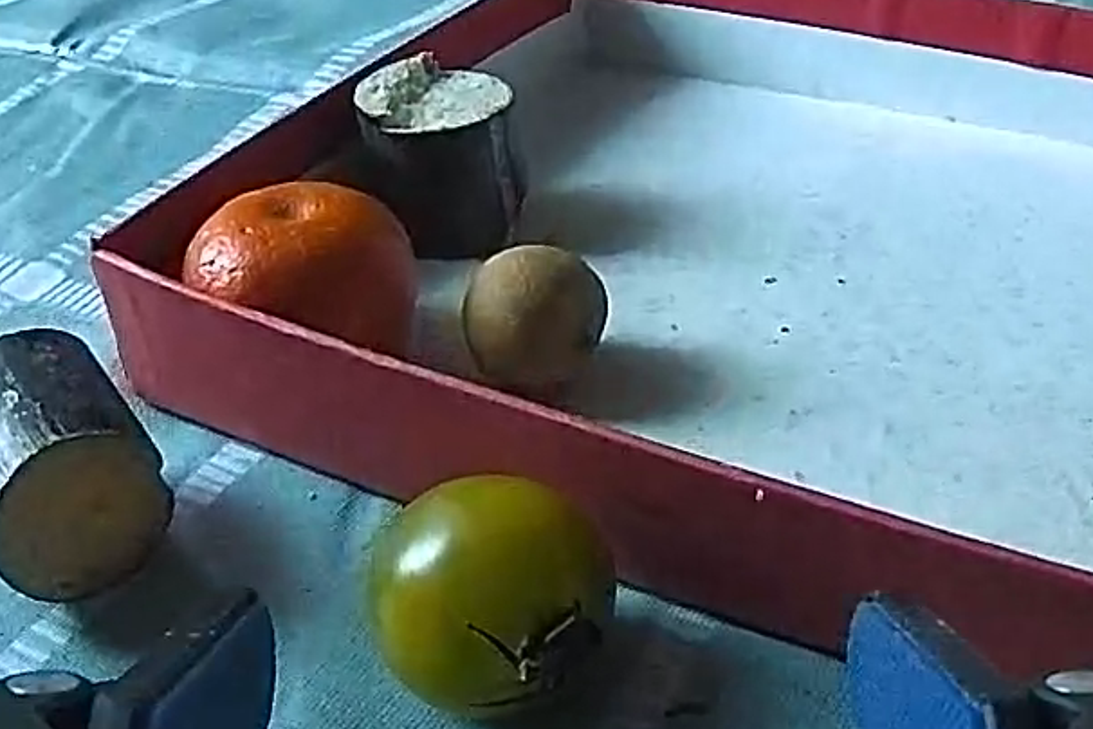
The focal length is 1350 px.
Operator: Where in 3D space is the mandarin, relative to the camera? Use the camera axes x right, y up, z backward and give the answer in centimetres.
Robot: -4.6, 0.5, -23.6
